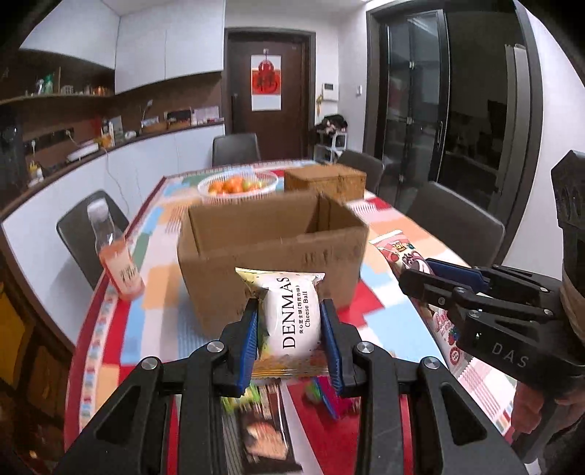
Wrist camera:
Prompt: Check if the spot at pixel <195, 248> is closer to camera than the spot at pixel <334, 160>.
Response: Yes

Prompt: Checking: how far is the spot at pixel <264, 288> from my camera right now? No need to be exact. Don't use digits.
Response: Four inches

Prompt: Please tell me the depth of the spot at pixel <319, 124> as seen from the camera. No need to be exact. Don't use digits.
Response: Eighty-six inches

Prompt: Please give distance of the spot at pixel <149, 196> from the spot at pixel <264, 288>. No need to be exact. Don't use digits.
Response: Thirty-eight inches

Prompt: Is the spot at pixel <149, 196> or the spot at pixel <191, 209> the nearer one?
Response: The spot at pixel <191, 209>

